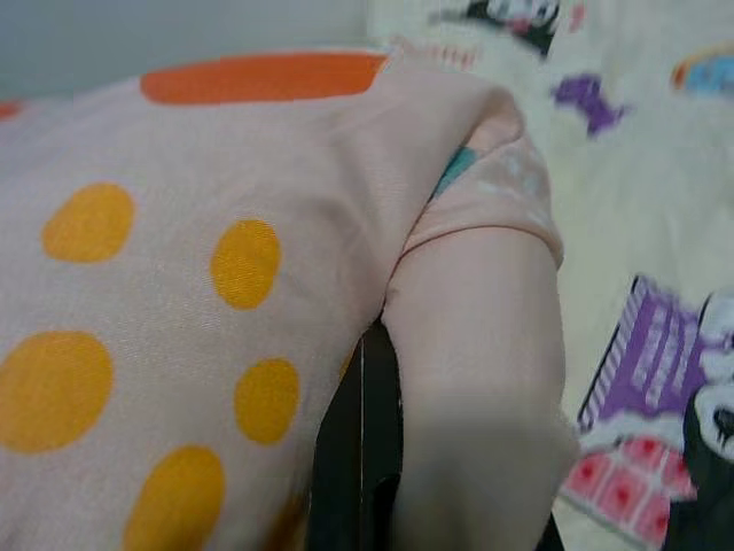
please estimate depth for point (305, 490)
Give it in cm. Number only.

8.0

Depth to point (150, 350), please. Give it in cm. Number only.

7.3

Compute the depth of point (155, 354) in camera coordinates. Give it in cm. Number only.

7.3

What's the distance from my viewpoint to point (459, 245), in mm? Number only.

100

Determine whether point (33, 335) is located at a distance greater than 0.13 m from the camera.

No

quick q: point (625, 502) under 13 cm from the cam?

No

